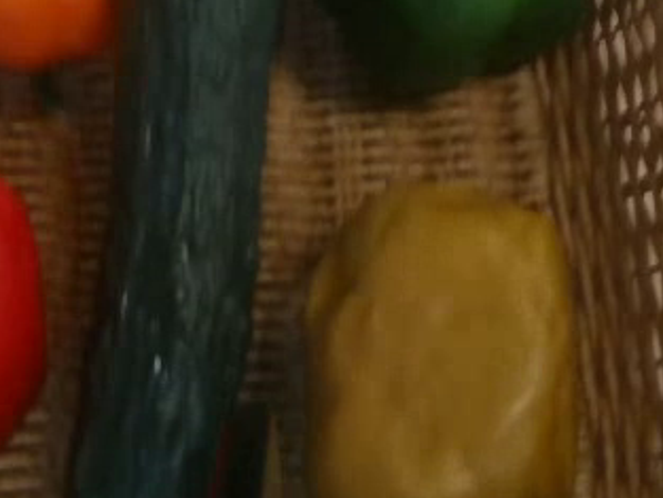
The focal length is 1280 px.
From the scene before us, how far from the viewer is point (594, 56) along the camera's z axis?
1.094ft

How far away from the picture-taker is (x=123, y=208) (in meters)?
0.277

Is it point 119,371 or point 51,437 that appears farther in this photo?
point 51,437

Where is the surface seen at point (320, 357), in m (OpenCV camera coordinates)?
(-0.002, 0.023, 0.271)

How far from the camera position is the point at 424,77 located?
1.061ft

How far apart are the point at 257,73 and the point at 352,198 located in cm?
5.8

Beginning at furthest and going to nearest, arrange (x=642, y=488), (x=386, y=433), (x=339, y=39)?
(x=339, y=39), (x=642, y=488), (x=386, y=433)

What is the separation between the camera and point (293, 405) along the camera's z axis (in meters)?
0.313

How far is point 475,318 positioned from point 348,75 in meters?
0.104

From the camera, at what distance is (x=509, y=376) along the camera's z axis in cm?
25.9

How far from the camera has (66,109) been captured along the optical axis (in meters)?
0.344

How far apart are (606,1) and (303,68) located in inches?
3.20

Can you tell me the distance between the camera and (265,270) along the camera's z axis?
0.326 metres

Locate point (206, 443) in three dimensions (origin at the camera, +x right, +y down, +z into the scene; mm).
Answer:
(-26, 41, 268)

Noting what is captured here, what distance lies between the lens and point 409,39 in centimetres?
30.8

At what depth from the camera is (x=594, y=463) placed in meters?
0.303

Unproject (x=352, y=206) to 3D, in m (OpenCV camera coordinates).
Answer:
(0.006, -0.011, 0.332)

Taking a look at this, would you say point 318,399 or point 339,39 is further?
point 339,39

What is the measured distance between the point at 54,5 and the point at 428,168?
0.104m

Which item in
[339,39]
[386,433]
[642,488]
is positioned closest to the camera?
[386,433]

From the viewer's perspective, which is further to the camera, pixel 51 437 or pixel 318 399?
pixel 51 437

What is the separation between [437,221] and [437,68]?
0.056m

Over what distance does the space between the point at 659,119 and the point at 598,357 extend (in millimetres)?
60
